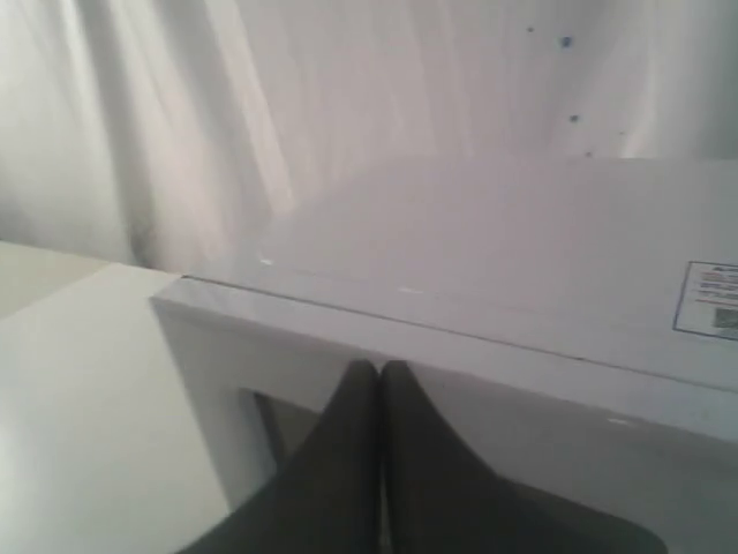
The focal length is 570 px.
### What's the difference between how far point (236, 97) is and how far point (376, 356) is from the camera? Don't use digits.
fifty-eight centimetres

### What's the difference between how far point (45, 431) is and how far point (241, 261) is from the camera? Don't use digits.
twenty-two centimetres

### What's the difference between how far point (99, 516) is and how far point (482, 412) is from the camera? Don't use digits.
twenty-five centimetres

### how far apart point (99, 516) and point (482, 412)
Don't use digits.
forty-one centimetres

